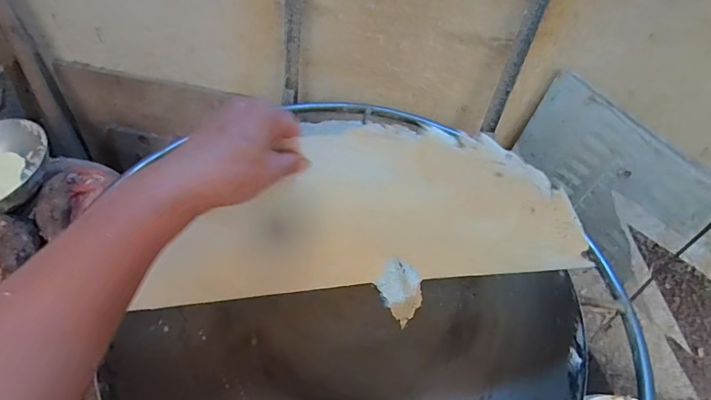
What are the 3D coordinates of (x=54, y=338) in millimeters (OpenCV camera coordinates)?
(-164, 75, 226)

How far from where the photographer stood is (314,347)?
1.668 feet

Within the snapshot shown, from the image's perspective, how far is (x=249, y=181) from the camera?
28.2cm

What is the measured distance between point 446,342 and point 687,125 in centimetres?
78.7

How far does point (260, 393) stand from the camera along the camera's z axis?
1.565 ft

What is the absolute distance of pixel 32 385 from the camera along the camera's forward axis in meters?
0.220

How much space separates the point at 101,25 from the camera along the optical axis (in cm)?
100.1

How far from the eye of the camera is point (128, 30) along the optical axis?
1.014 metres

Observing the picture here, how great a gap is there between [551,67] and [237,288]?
75.3cm

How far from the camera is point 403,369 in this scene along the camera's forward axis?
0.510 metres

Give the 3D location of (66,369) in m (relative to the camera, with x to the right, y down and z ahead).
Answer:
(-0.162, 0.095, 0.232)

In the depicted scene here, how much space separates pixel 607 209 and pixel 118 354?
2.824 feet

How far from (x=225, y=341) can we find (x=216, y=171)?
1.049ft

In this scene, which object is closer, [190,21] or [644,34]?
[644,34]

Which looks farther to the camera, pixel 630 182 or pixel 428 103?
pixel 428 103

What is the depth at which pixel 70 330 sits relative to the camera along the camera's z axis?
0.232m

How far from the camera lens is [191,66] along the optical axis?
104.9 cm

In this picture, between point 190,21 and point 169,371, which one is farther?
point 190,21

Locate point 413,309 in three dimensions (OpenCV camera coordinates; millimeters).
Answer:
(76, 145, 550)

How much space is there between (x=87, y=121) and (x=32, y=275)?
3.562ft

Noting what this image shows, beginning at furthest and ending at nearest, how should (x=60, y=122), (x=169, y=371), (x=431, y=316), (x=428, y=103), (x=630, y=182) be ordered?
(x=60, y=122)
(x=428, y=103)
(x=630, y=182)
(x=431, y=316)
(x=169, y=371)

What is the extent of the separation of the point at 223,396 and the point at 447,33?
0.753m

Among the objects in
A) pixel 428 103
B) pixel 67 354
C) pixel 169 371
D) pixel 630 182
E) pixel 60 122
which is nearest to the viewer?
pixel 67 354
